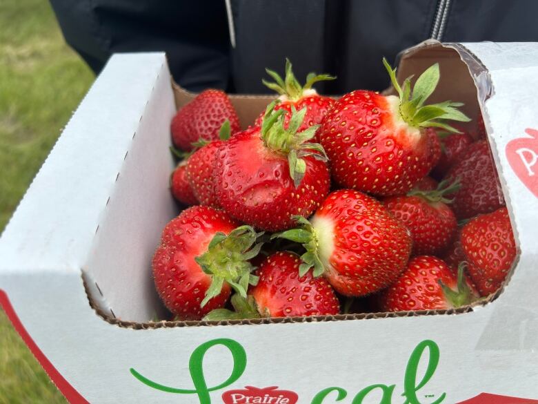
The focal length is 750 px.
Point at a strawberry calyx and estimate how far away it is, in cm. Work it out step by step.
Pixel: (419, 98)
Edge pixels: (383, 63), (459, 132)
Apparent size = √((459 - 383)² + (132 - 63)²) = 103 px
Actual size ≈ 3.6 cm
Depth = focal length × actual size / apparent size = 750 × 3.6 / 103 = 26.2 cm
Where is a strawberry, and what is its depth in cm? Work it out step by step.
Pixel: (385, 135)
Edge pixels: (332, 171), (454, 102)
Apparent size = √((454 - 332)² + (171 - 102)²) = 140 px
Actual size ≈ 5.1 cm
Depth = focal length × actual size / apparent size = 750 × 5.1 / 140 = 27.3 cm
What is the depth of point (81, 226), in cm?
23.6
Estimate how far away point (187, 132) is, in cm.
33.6
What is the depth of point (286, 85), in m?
0.306
